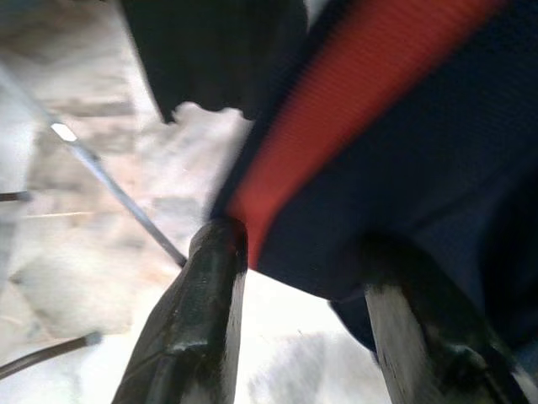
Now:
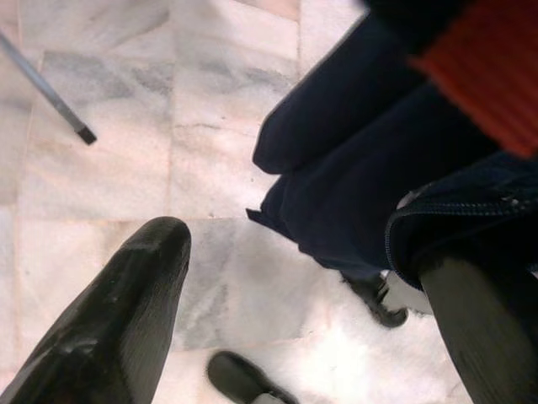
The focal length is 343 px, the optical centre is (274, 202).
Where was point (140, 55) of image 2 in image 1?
hidden
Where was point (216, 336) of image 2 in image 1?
out of view
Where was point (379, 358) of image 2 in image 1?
out of view
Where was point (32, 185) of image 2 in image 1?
[142, 314]
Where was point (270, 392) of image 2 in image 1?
out of view
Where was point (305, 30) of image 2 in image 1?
hidden
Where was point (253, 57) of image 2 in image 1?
hidden
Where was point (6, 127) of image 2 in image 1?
[124, 265]
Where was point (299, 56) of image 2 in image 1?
hidden
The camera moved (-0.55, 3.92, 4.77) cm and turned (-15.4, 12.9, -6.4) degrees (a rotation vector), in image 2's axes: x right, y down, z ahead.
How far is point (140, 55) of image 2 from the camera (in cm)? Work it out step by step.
Same point in image 1: hidden, so can't triangulate
Estimated depth ≈ 75.6 cm
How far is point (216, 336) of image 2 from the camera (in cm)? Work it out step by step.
Same point in image 1: out of view, so can't triangulate
Estimated depth ≈ 64.7 cm
